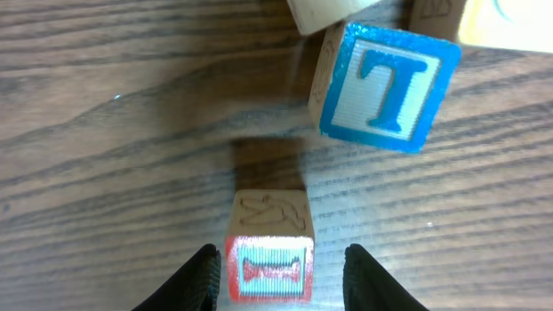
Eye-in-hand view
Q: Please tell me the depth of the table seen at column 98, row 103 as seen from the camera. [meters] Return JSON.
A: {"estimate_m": 0.107}
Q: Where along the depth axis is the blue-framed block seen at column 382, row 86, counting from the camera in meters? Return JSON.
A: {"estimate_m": 0.074}
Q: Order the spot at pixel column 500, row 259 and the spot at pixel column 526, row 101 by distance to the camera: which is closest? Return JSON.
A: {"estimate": "spot at pixel column 526, row 101"}
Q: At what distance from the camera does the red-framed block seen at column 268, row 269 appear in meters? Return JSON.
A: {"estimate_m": 0.095}
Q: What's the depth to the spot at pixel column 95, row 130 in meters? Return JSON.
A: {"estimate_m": 0.111}
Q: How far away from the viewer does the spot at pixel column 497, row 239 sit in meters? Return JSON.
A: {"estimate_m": 0.128}
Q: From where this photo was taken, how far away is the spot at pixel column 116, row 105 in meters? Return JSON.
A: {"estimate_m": 0.107}
